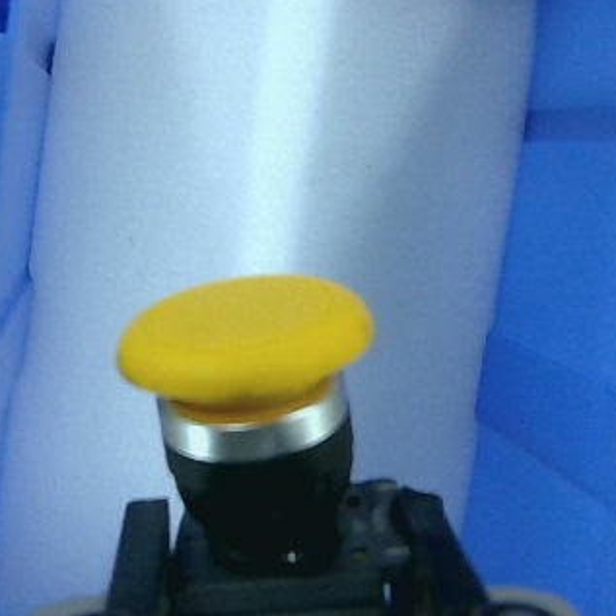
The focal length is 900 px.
the yellow-capped button @ (249,346) depth (from camera) = 0.142 m.
required jaw opening for the yellow-capped button @ (249,346) = 0.042 m.
